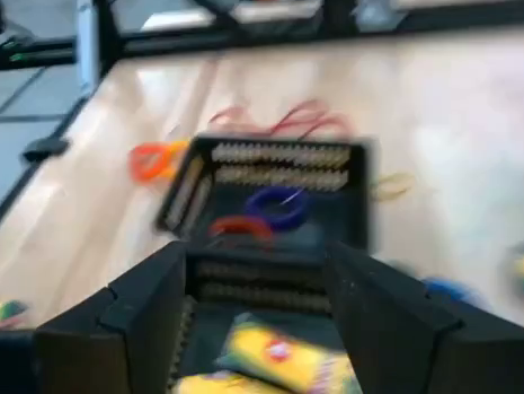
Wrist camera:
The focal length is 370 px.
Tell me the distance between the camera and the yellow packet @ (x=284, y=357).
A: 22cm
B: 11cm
A

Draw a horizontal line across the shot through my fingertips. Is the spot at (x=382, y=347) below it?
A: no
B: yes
B

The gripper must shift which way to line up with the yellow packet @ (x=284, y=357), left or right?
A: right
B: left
A

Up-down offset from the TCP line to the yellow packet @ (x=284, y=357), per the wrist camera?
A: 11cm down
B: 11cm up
A

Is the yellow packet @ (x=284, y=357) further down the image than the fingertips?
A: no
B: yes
B

